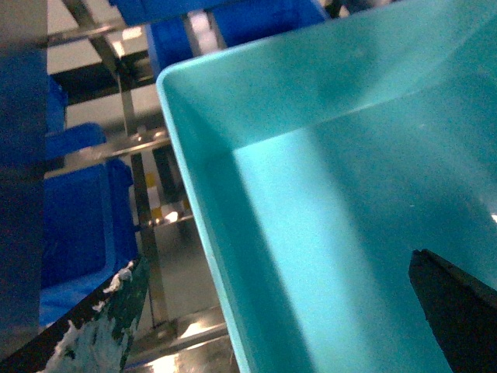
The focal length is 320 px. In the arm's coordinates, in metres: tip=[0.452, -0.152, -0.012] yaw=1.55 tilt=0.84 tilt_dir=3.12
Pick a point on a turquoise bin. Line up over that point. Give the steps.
Turquoise bin: pixel (335, 143)
Where the gripper would land: (267, 280)
Error right in the picture: about 0.068 m
Error up in the picture: about 0.119 m
Picture right, in the arm's axes = (cos(yaw), sin(yaw)) = (cos(1.55), sin(1.55)) = (0.021, 1.000)
Picture up, in the arm's axes = (-sin(yaw), cos(yaw)) = (-1.000, 0.021)
Move = error right * picture right + error up * picture up = 0.068 * (0.021, 1.000) + 0.119 * (-1.000, 0.021) = (-0.118, 0.070) m
Goal = tip + move = (0.452, -0.152) + (-0.118, 0.070) = (0.334, -0.082) m
Length of the move = sqrt((-0.118)^2 + 0.070^2) = 0.137 m
Lined up before moving (within 0.02 m)? 0.137 >= 0.02, so no
